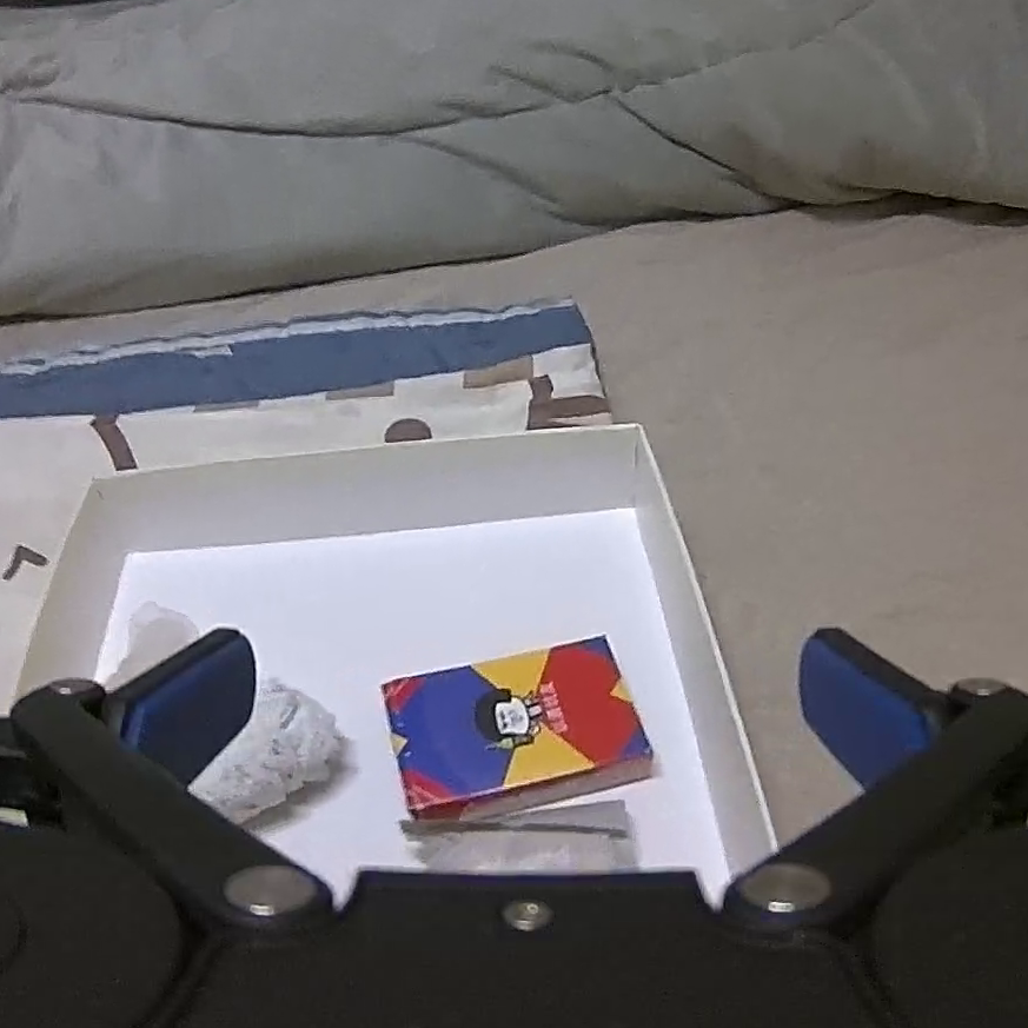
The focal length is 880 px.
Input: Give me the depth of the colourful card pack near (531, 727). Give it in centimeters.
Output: 31.0cm.
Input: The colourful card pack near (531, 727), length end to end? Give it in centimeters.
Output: 8.9cm.
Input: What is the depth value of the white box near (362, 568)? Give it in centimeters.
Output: 39.7cm.
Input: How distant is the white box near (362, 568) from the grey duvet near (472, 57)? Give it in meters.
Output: 0.395m.
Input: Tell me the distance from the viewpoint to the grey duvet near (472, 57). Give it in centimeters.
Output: 60.4cm.
